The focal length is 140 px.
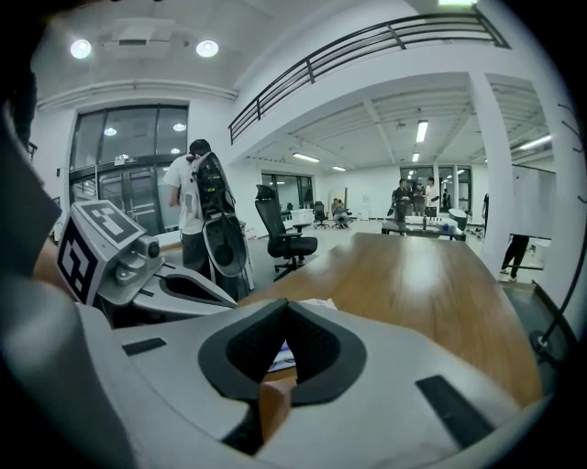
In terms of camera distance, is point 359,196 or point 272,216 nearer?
point 272,216

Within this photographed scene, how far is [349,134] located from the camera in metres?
2.822

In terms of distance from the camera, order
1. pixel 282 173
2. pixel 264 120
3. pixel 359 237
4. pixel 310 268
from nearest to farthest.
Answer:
pixel 310 268, pixel 359 237, pixel 264 120, pixel 282 173

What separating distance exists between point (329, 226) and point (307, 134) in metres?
3.707

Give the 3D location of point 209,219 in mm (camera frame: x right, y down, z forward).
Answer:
(-489, -92, 805)

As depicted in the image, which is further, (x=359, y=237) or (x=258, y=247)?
(x=258, y=247)

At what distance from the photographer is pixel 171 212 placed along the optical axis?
10.733 feet

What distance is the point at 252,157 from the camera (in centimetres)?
434.0

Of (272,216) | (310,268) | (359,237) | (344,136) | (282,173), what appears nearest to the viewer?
(310,268)

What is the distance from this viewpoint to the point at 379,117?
187.8 cm

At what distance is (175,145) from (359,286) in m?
5.256

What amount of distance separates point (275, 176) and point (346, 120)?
3.670 m

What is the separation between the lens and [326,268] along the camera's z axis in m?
0.429

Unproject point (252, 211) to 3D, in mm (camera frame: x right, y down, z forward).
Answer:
(-1231, -816, 4830)

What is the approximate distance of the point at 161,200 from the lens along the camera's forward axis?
3052 mm

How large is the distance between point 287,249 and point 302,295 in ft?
3.675

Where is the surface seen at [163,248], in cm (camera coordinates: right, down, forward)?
(-91.2, 11.0, 82.0)

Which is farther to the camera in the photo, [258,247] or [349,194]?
[349,194]

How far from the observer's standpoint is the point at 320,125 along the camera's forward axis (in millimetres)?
2510

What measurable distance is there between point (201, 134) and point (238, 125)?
1188mm

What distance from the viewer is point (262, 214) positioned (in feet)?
5.006

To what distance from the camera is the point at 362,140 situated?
3083 millimetres

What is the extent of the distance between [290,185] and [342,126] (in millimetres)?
3682
